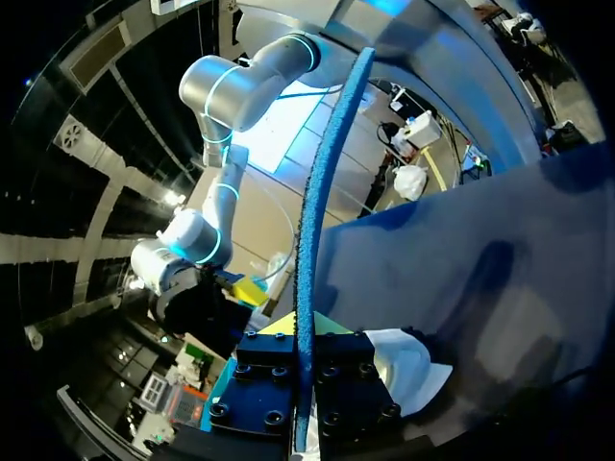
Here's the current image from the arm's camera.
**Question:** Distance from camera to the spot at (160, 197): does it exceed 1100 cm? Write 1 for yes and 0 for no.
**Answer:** 0

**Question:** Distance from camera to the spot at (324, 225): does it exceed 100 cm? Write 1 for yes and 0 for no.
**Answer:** 1

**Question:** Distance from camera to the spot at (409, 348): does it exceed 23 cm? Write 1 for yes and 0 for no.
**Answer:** 0

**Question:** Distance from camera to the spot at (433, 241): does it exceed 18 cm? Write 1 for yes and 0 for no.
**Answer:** 1

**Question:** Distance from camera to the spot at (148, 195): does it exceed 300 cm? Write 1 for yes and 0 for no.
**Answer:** 1

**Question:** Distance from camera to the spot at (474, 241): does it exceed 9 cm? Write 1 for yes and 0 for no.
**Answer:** 1

